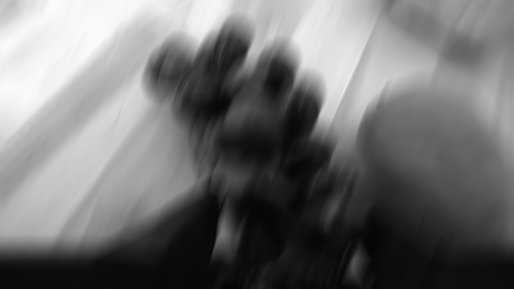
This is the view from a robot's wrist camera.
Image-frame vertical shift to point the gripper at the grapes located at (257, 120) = up
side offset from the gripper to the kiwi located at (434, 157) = 6 cm to the right
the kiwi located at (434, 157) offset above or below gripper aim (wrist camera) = 2 cm up
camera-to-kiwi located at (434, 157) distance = 10 cm
